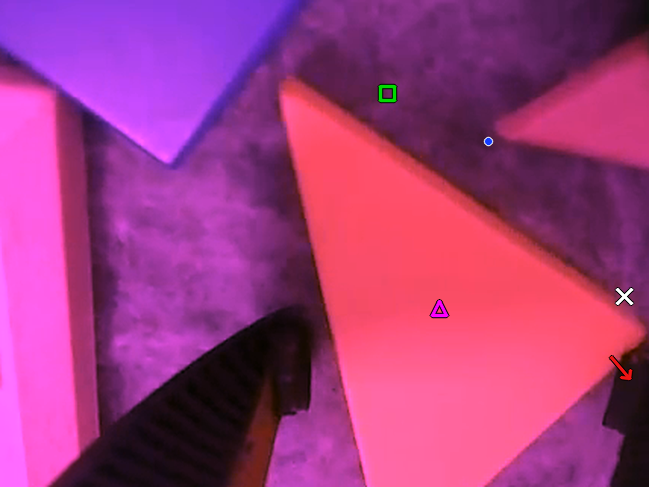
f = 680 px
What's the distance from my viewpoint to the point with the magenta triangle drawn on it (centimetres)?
10.7
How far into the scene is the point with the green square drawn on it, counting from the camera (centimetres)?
9.9
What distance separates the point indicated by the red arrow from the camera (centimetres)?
10.5
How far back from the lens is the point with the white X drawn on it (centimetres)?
11.2
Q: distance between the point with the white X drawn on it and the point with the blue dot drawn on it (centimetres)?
3.6
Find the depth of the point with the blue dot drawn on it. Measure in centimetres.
10.1
